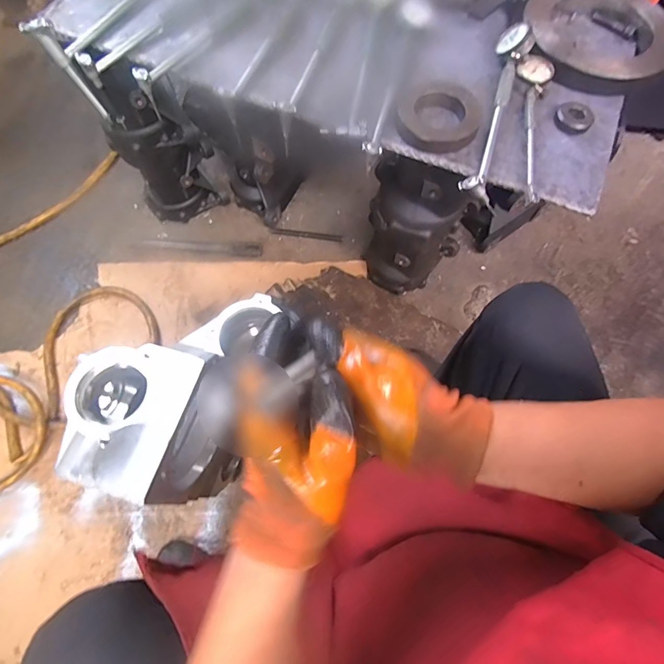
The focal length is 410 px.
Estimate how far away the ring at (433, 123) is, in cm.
57.4
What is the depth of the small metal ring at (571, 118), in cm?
59.0
